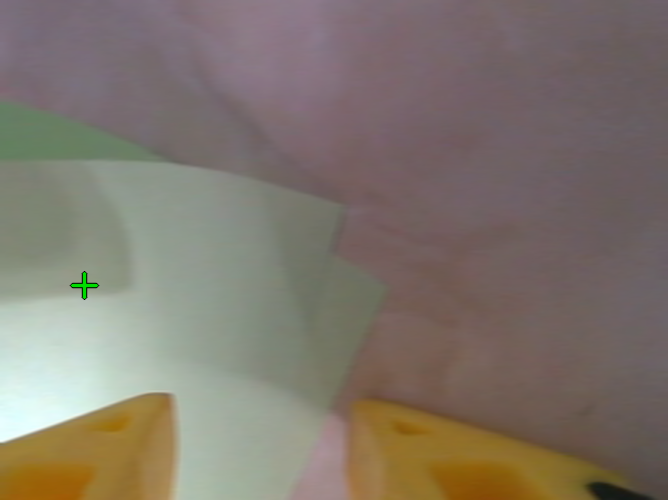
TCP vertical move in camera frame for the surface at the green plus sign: up
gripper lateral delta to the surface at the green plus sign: 3.2 cm to the left
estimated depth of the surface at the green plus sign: 10.6 cm
